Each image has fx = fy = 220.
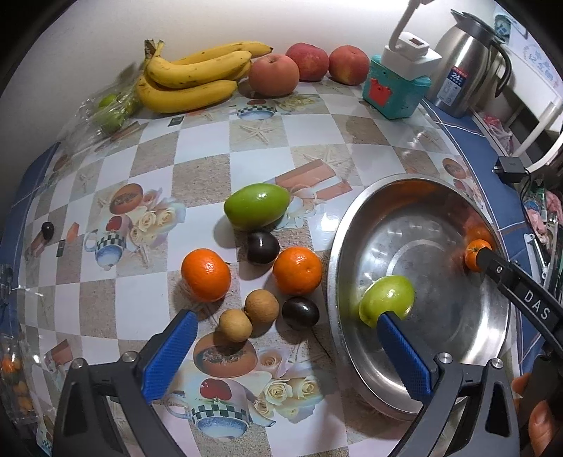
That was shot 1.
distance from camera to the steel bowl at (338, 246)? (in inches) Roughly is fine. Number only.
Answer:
6
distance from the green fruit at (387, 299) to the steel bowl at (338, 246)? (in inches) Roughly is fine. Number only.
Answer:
2
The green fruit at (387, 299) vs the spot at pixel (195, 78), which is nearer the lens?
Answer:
green fruit at (387, 299)
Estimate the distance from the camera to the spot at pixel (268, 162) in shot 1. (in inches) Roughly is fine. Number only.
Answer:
8
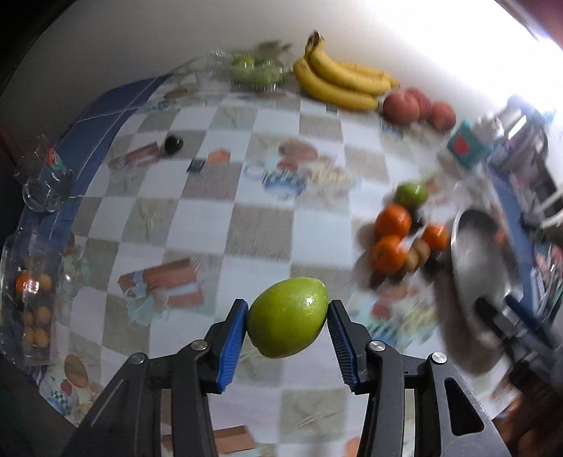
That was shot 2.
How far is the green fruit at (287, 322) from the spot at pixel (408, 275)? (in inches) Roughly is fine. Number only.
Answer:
8
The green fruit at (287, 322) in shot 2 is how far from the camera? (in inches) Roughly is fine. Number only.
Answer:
4
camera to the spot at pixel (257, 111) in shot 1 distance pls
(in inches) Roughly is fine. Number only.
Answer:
10
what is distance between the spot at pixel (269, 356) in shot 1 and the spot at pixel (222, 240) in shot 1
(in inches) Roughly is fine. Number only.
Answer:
4
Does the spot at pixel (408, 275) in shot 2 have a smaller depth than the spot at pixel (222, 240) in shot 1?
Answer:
No.
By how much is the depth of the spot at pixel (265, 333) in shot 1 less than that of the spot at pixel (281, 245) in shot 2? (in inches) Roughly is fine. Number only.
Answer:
2
